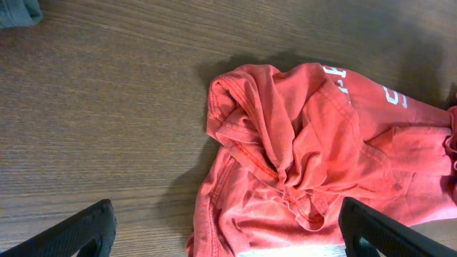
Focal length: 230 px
Robot, how far forward along the approach axis is the lettered red cloth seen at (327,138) from your fingertips?

Looking down the gripper's axis, the fingertips are behind the lettered red cloth by 0.136 m.

Is the lettered red cloth on the left or right of the gripper as seen in the photo?

To bring the tool in line with the lettered red cloth, nudge it right.

